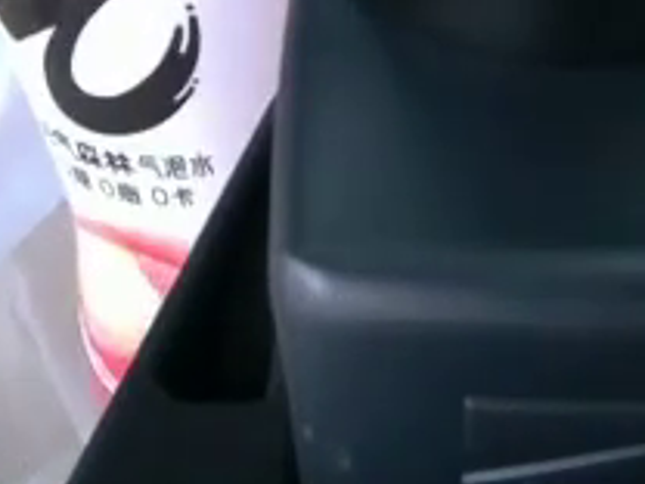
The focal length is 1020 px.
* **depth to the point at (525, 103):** 5.9 cm
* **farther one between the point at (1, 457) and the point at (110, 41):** the point at (1, 457)
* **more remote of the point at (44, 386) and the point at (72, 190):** the point at (44, 386)
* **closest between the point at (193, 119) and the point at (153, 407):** the point at (153, 407)
